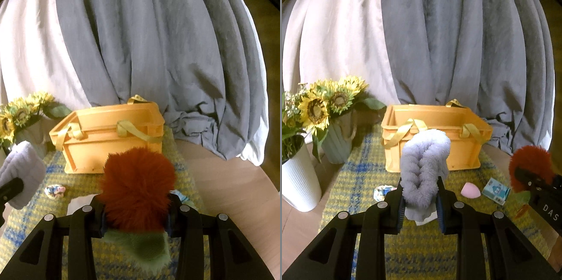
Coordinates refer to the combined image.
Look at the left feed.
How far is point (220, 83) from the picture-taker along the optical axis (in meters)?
0.330

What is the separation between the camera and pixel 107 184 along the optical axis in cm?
8.7

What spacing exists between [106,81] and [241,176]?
0.536m

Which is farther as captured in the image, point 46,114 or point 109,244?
point 46,114

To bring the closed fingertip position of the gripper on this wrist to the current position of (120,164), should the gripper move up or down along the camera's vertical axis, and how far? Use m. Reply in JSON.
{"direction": "up", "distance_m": 0.027}

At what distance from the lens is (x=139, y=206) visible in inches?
3.01

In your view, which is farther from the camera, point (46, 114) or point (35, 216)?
point (46, 114)

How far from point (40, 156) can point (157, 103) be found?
47.7 cm

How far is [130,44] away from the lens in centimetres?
35.6

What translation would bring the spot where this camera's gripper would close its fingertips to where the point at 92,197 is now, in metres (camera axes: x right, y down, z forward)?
(-0.107, 0.088, 0.146)

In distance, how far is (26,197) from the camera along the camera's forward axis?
11.2cm

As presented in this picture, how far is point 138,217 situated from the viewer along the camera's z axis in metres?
0.073

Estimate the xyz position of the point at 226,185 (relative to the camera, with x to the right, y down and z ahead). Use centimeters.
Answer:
(23.9, 11.9, 29.3)

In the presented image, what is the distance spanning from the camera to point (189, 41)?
0.299 metres

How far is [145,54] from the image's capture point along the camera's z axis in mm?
349

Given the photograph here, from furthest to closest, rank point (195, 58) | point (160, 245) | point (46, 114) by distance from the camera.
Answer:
point (46, 114) > point (195, 58) > point (160, 245)

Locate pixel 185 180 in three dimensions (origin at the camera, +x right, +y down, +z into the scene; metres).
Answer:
(0.119, 0.103, 0.320)

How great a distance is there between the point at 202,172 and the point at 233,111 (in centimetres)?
21.8

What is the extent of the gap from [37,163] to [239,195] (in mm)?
431

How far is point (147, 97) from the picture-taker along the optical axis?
44.4cm

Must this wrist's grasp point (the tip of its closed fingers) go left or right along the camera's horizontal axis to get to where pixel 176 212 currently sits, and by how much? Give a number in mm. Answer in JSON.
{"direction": "right", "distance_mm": 27}

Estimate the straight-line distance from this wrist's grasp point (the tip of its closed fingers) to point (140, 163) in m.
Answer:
0.044

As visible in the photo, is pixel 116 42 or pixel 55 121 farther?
pixel 55 121

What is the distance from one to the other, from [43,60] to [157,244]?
595 millimetres

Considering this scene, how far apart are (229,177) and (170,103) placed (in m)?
0.354

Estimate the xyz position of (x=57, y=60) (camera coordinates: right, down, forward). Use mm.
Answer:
(-324, -327, 388)

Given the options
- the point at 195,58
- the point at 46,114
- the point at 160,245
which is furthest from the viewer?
the point at 46,114
